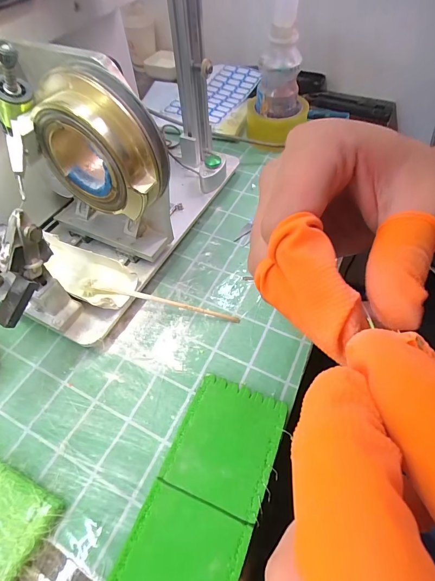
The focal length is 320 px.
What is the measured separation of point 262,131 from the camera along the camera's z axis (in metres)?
0.497

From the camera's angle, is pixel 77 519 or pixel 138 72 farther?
pixel 138 72

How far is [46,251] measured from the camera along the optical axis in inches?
10.23

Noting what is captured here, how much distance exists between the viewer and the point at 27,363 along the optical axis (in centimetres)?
32.3

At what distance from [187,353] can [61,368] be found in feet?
0.417

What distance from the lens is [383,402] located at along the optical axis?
0.231 feet

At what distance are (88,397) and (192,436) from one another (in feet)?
0.360

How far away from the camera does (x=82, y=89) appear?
0.765ft

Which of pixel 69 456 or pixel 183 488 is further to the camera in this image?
pixel 69 456

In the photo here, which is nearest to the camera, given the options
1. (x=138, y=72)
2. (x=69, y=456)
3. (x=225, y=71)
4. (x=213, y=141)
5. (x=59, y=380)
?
(x=69, y=456)

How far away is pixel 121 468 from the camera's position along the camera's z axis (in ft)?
0.859

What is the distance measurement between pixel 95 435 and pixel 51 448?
0.037 metres

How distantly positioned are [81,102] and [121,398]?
0.822 ft

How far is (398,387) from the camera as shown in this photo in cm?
7.0

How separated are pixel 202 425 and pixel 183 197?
0.294 meters

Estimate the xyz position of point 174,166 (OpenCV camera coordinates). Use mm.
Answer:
(-62, -178, 458)

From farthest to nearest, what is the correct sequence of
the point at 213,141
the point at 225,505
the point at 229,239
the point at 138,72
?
the point at 138,72, the point at 213,141, the point at 229,239, the point at 225,505

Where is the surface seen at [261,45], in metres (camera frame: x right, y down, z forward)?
(0.091, -0.508, 0.660)

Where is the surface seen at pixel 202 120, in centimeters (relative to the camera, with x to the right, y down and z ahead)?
(-2.1, -23.6, 44.0)

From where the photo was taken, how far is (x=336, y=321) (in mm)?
101

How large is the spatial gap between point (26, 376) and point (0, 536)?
0.130 m

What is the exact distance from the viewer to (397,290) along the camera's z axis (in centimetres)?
9.8

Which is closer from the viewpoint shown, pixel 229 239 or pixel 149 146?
pixel 149 146
